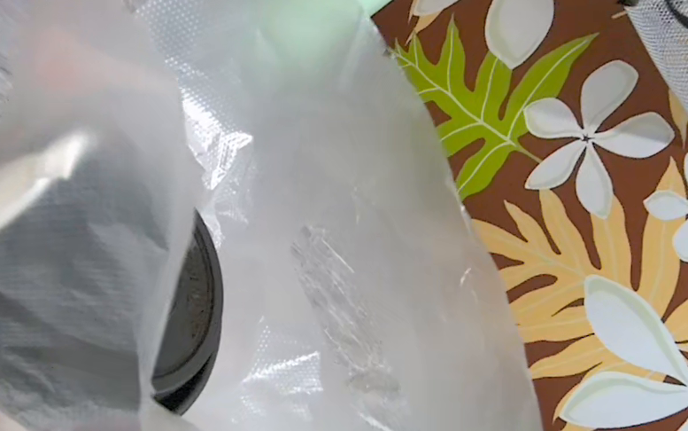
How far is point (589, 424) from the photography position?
0.74 metres

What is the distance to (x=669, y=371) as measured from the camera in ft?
2.27

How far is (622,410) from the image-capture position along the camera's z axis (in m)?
0.72

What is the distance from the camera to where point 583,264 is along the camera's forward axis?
0.74 metres

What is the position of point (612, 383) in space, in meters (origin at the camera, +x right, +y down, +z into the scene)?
(0.292, 0.181, 0.723)

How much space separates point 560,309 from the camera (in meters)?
0.75

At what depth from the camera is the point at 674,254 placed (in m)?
0.69

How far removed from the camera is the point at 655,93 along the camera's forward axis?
699 millimetres

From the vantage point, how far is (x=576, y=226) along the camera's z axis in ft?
2.43

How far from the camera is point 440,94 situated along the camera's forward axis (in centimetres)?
82.7

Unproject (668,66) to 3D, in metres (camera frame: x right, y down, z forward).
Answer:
(0.275, -0.117, 0.606)
